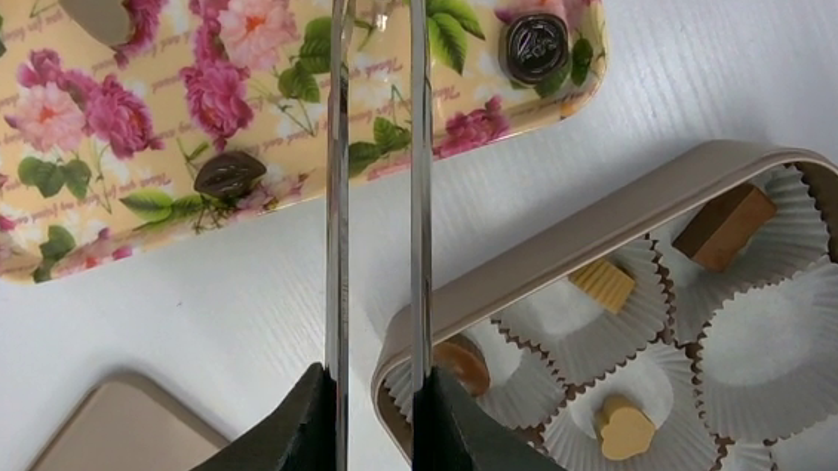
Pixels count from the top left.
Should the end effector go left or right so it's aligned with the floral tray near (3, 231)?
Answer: Left.
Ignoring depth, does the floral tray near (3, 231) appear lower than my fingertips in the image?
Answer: No.
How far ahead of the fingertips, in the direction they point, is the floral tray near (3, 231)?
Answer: About 5.1 inches.
